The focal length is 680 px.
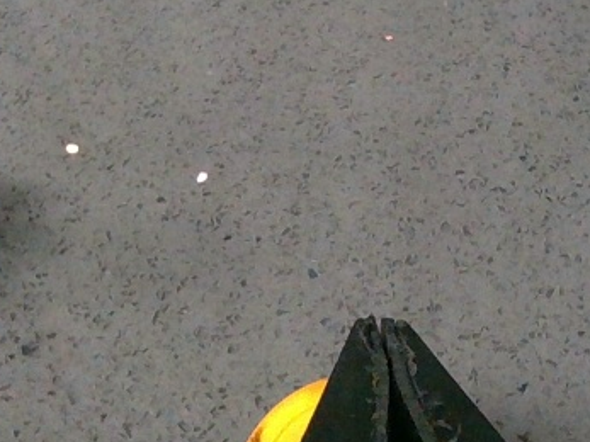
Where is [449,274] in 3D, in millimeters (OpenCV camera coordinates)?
(48, 17, 211)

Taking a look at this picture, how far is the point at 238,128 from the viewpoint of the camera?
0.854 feet

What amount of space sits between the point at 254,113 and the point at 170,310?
0.291 ft

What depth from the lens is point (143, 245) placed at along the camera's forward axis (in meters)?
0.233

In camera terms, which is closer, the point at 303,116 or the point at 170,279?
the point at 170,279

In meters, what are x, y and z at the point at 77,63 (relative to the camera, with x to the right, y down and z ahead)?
(-0.096, -0.070, 0.296)

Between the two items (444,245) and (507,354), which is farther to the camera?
(444,245)

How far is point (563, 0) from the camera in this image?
0.923 ft

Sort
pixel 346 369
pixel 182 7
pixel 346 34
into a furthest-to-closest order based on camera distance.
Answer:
pixel 182 7 → pixel 346 34 → pixel 346 369

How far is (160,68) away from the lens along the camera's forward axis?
0.287 meters

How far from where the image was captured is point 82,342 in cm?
21.3

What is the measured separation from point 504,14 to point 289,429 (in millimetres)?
227

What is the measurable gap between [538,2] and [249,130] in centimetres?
13.7

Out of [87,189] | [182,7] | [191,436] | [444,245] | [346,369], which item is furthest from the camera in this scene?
[182,7]

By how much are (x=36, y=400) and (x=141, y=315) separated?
39 mm

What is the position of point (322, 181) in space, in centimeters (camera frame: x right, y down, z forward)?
(1.0, -1.4, 24.0)

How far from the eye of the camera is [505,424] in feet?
0.599

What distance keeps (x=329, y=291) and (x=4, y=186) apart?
5.24 inches

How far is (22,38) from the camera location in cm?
31.2

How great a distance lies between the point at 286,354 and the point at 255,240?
0.043 meters

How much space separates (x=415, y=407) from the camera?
7.8 cm

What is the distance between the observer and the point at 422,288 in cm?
20.9

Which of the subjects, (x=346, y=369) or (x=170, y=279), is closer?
(x=346, y=369)
